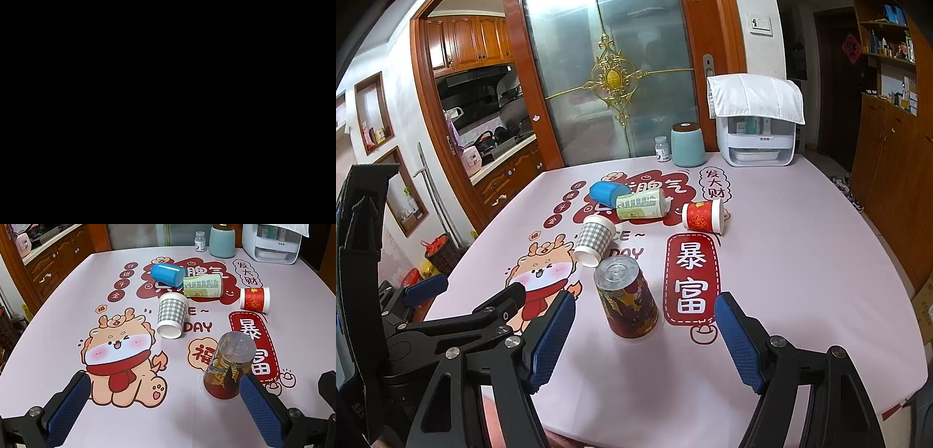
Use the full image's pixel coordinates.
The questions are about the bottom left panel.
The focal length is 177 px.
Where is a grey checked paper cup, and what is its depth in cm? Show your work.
Position in the image: (172, 313)
Endpoints: (170, 338), (174, 292)
Size in the image = sqrt((174 - 170)**2 + (338 - 292)**2) = 46 px
True size ~ 10.4 cm
Distance = focal length * true size / size in the image = 177 * 10.4 / 46 = 40.0 cm
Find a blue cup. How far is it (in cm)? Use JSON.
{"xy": [168, 275], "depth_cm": 50.6}
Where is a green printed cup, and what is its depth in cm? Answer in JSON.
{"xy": [203, 286], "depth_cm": 45.2}
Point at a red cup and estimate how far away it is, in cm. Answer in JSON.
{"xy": [255, 300], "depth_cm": 40.1}
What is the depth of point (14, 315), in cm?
119.1
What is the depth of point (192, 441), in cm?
24.1
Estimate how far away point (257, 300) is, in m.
0.398
